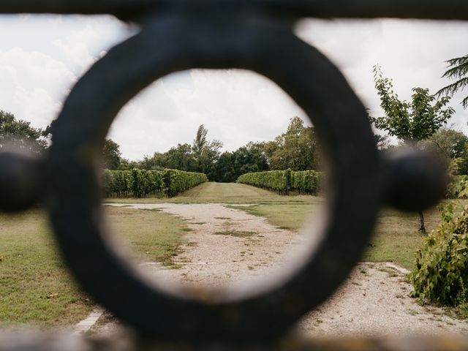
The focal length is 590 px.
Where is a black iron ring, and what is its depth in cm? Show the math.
Location: (211, 53)
Edges: (85, 287), (337, 70)
Apparent size = √((337 - 85)² + (287 - 70)²) = 333 px
Actual size ≈ 12.0 cm
Distance from the camera = focal length × actual size / apparent size = 590 × 12.0 / 333 = 21.3 cm
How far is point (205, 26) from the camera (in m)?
0.21
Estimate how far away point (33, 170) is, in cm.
21.4
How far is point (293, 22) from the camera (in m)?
0.21
